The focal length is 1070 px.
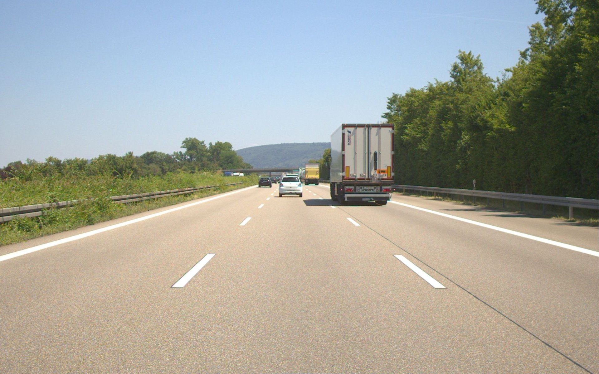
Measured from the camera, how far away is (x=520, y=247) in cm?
2239

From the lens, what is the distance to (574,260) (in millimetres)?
19158

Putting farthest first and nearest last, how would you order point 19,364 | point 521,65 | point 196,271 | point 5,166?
1. point 521,65
2. point 5,166
3. point 196,271
4. point 19,364

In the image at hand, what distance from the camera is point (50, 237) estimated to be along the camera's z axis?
24.9m

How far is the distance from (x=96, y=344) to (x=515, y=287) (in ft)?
22.7

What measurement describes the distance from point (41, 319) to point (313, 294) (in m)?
3.77

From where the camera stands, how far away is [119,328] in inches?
414

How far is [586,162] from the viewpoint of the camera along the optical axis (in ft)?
149

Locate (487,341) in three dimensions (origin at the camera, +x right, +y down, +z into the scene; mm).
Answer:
(1731, 1438, 9759)

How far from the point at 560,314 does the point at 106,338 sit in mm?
5013

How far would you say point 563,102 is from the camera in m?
46.0

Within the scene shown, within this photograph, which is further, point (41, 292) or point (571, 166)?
point (571, 166)

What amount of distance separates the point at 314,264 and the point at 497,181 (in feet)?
152

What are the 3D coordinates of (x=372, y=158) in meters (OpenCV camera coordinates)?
(3.64, -1.18, 51.97)

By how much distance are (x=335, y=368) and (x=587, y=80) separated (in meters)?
39.3

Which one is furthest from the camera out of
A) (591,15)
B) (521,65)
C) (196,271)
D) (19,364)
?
(521,65)

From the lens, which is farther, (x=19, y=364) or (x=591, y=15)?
(x=591, y=15)

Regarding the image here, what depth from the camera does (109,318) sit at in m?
11.2

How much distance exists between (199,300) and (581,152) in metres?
35.6

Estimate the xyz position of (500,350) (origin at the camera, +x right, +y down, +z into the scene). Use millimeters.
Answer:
(1770, 1448, 9318)

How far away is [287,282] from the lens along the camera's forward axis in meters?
15.1

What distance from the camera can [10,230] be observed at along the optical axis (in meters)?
23.2
